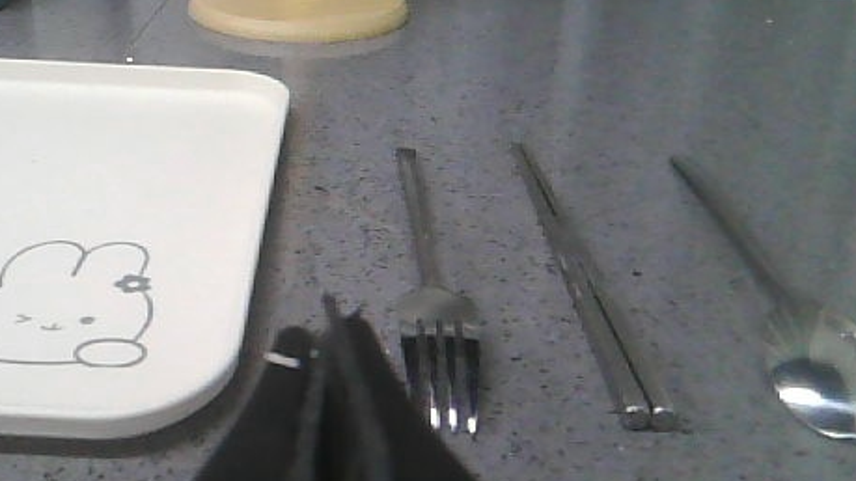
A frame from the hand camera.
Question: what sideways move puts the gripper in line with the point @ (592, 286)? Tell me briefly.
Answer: Around 0.091m right.

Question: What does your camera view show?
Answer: A white tray with a cartoon bunny drawing sits on a speckled grey surface beside a metal fork, a pair of metal chopsticks and a metal spoon, with the base of a yellowish object behind and your dark gripper at the bottom.

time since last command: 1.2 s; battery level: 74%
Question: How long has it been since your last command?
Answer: 1.2 s

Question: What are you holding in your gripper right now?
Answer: Nothing, as far as I can see.

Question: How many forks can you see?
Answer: I can see one fork.

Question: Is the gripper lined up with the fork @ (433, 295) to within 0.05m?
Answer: no

